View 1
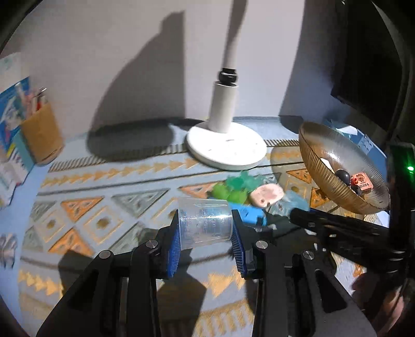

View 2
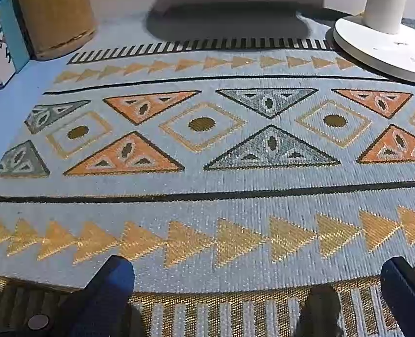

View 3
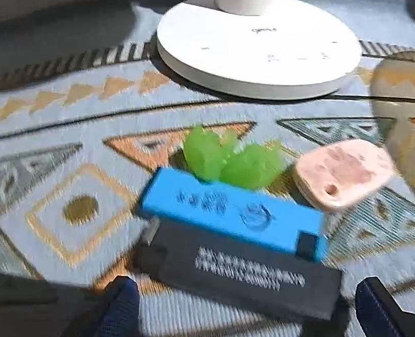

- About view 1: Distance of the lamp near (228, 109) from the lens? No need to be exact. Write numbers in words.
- Two hundred eighty-one millimetres.
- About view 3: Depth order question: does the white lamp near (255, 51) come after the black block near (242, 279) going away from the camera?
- Yes.
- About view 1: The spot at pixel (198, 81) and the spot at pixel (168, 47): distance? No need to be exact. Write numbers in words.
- One hundred one millimetres.
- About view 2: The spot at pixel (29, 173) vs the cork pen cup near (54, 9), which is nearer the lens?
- The spot at pixel (29, 173).
